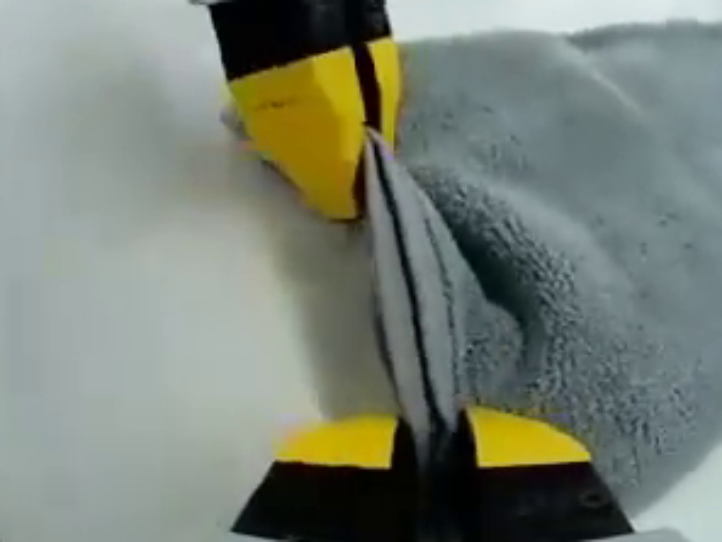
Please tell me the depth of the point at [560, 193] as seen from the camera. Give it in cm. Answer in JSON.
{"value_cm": 16.2}

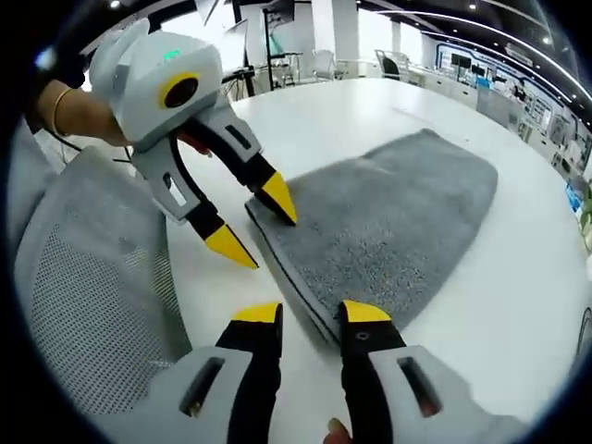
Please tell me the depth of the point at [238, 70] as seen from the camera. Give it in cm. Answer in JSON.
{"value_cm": 58.7}

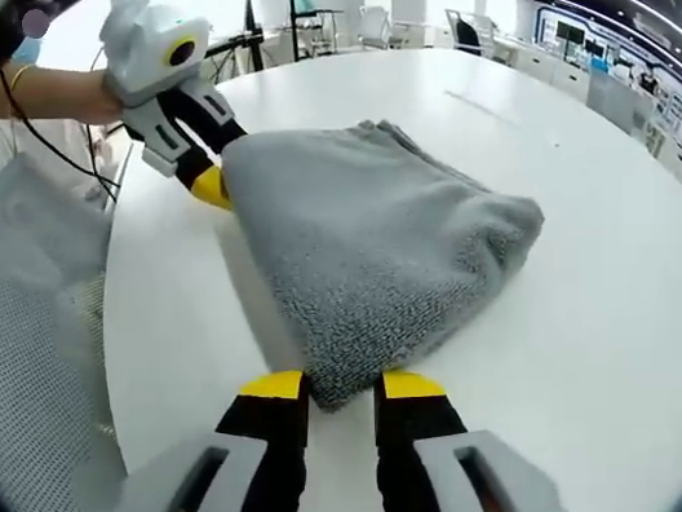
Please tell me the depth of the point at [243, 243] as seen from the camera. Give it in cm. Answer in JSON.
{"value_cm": 20.2}

